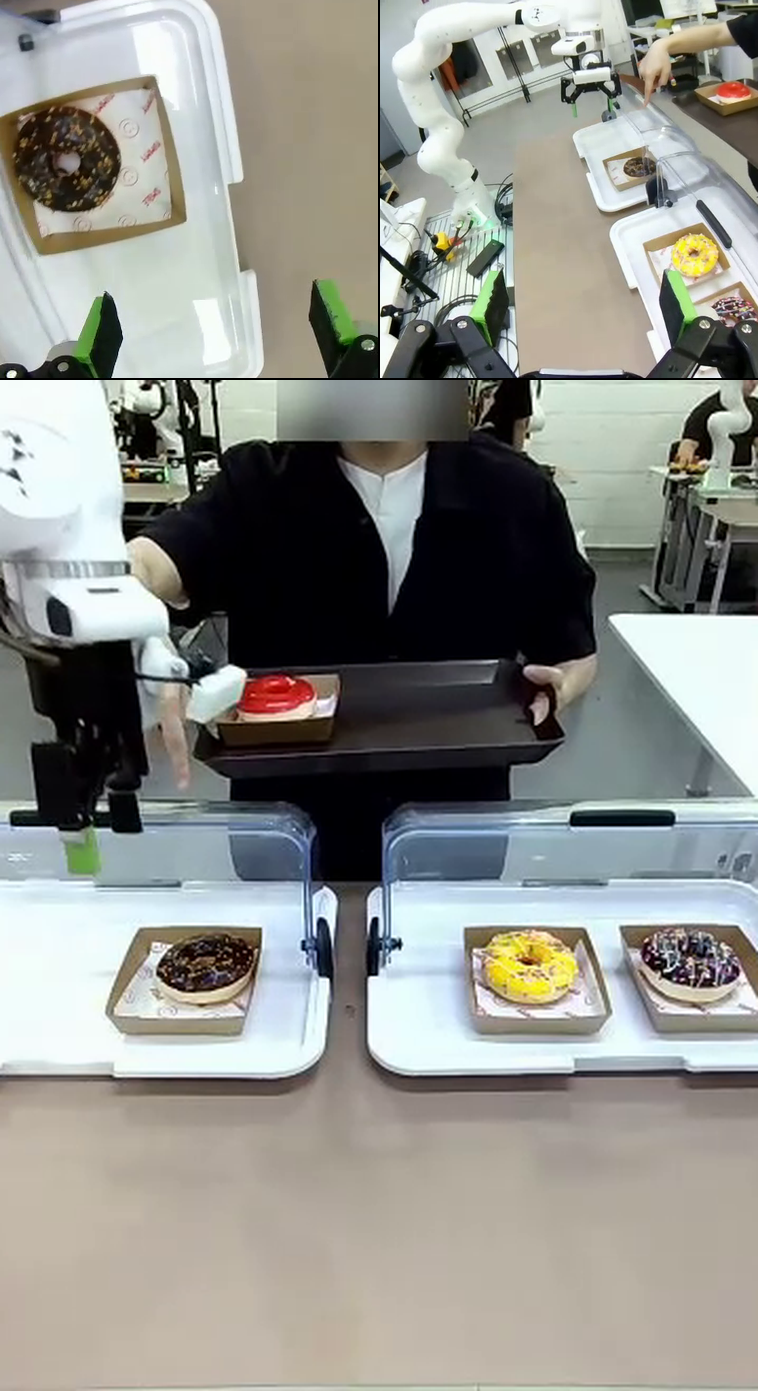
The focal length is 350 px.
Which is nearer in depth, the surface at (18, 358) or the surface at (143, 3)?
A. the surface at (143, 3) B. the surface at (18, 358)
A
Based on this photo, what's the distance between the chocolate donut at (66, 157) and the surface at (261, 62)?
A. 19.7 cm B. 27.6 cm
A
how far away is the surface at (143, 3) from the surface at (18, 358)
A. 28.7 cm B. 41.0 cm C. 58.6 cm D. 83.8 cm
B
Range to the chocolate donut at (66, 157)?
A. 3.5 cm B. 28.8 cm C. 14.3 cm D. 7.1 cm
B
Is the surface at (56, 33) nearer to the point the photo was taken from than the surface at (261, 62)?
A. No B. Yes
B
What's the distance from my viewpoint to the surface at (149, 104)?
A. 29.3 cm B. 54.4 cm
A
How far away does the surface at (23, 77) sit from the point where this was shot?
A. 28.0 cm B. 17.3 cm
A
